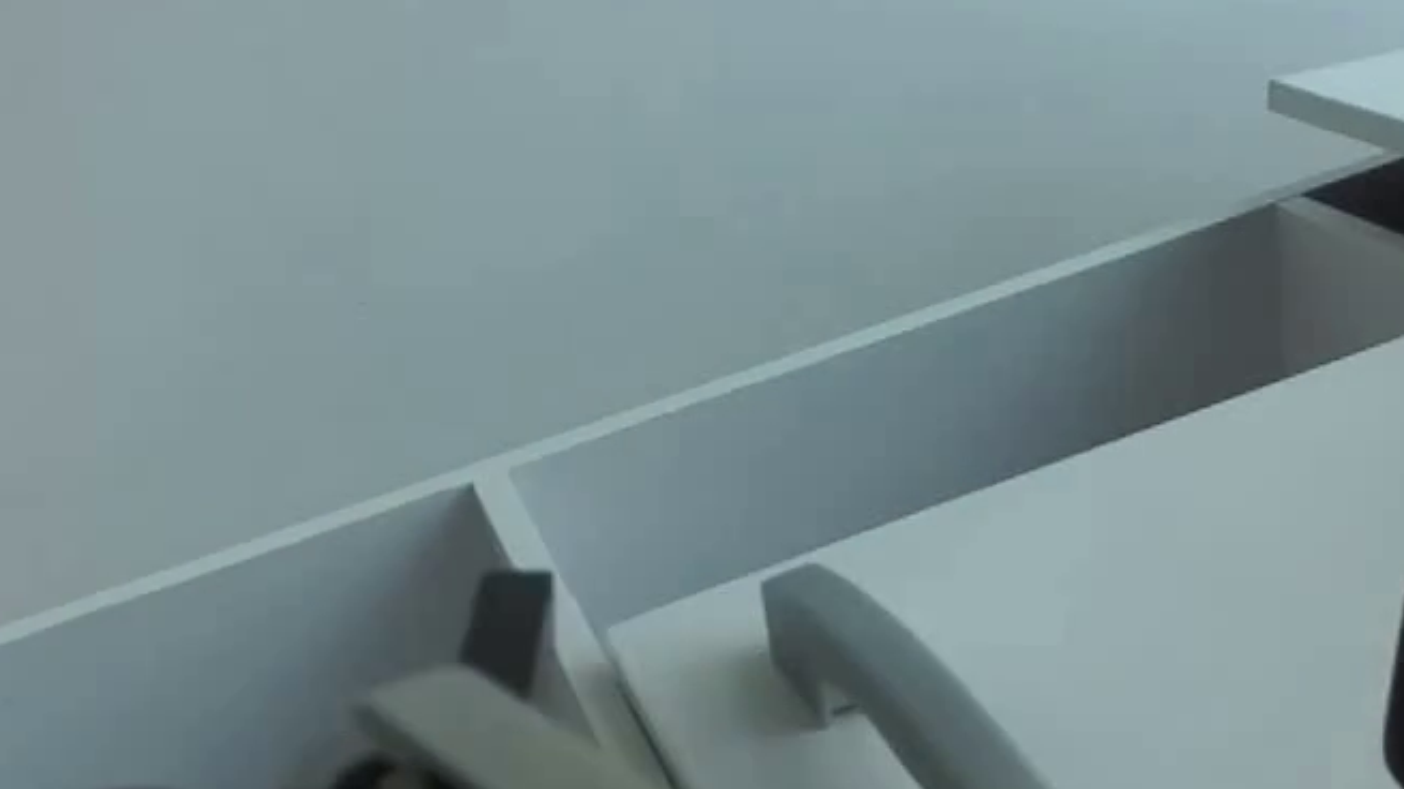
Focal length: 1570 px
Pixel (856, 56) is 0 mm above the table.
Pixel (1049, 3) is 0 mm above the table.
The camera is 438 mm above the table.
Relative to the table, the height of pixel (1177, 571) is 214 mm.
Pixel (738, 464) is 67 mm above the table.
